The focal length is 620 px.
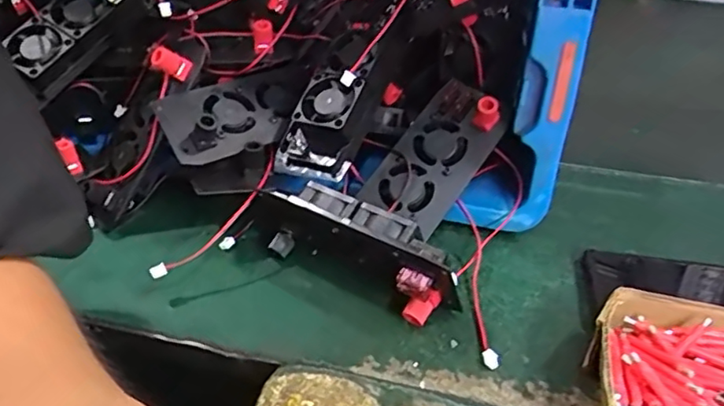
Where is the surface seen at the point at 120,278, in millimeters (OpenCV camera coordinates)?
(-154, 48, 395)

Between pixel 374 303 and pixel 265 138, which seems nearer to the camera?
pixel 374 303

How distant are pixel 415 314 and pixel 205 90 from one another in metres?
0.213

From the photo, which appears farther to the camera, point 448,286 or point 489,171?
point 489,171

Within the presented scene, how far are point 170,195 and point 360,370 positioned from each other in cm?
21.6

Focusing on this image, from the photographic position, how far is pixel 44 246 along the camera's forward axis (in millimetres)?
301

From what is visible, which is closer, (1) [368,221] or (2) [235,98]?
(1) [368,221]

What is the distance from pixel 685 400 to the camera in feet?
0.928

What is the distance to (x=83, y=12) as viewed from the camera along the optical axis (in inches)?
17.87

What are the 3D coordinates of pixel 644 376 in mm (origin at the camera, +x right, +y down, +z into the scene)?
(135, 83, 295)

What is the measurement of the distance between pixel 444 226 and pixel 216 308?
17.1 cm

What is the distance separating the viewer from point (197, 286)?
0.383m

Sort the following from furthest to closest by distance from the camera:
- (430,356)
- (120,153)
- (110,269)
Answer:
(120,153), (110,269), (430,356)

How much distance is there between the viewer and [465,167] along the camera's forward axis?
421 mm

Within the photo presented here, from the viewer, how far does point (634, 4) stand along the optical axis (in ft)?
3.631

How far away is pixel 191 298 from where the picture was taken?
0.372 meters

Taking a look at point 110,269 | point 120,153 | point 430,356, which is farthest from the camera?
point 120,153

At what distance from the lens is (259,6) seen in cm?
49.5

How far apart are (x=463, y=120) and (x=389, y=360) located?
0.603ft

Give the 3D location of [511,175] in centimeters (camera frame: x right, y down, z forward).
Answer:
(10.7, -1.9, 44.4)

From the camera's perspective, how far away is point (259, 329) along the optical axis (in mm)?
353

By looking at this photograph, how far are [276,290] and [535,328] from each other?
0.511ft

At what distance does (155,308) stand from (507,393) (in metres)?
0.207
